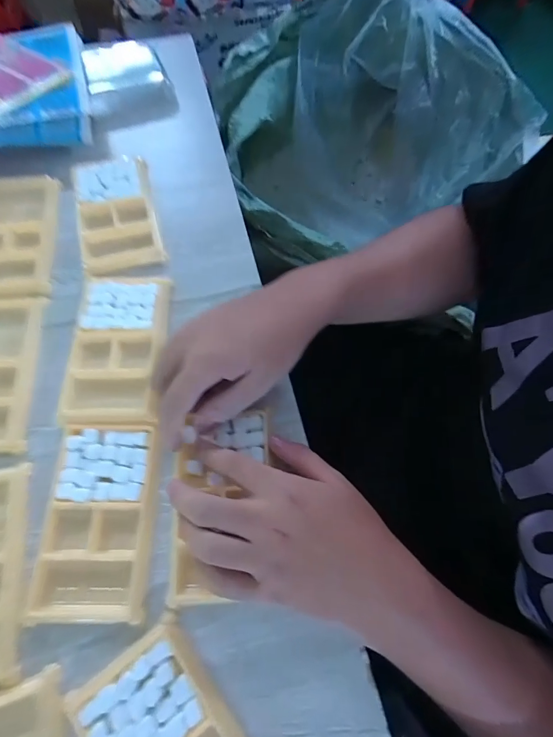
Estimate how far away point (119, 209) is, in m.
0.355
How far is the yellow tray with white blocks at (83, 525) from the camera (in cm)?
26.5
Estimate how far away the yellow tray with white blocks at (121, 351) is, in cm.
31.0
